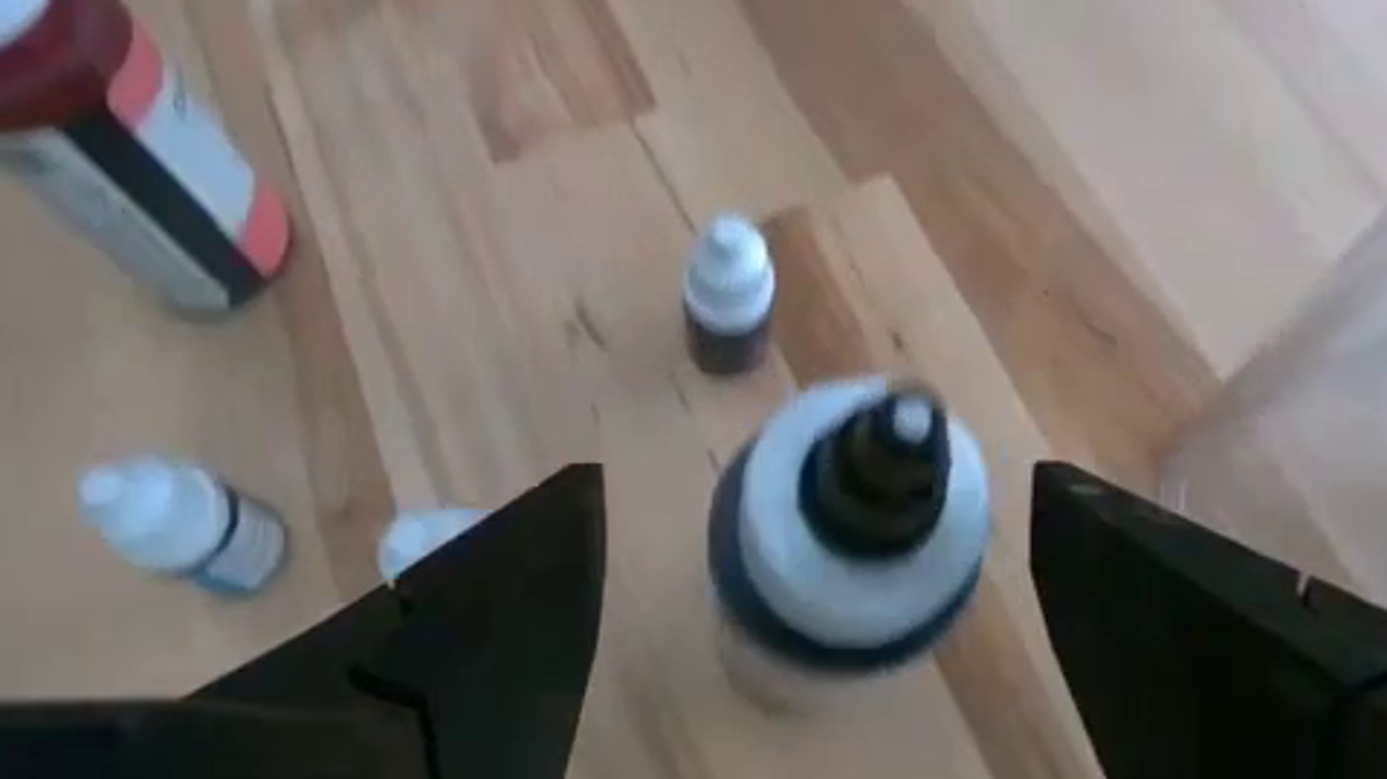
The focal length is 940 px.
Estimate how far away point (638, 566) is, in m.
0.189
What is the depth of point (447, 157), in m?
0.226
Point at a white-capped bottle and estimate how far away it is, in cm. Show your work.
Position in the image: (192, 534)
Edges: (162, 575), (198, 468)
Span in the image = sqrt((198 - 162)^2 + (575 - 468)^2) = 113 px
Physical span ≈ 1.9 cm
Distance from the camera = focal length * physical span / span in the image = 940 * 1.9 / 113 = 15.8 cm
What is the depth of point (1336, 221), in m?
0.227
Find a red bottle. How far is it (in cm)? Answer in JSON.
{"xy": [13, 47], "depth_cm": 13.7}
